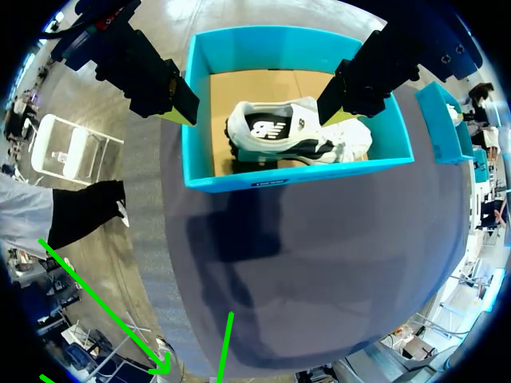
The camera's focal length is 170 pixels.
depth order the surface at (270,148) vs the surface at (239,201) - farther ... surface at (239,201)
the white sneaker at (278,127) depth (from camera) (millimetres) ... 285
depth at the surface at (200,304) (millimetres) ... 308
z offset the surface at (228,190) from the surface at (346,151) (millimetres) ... 65
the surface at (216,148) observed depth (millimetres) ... 330
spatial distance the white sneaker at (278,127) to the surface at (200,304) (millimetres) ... 415
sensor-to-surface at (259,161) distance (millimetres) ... 324
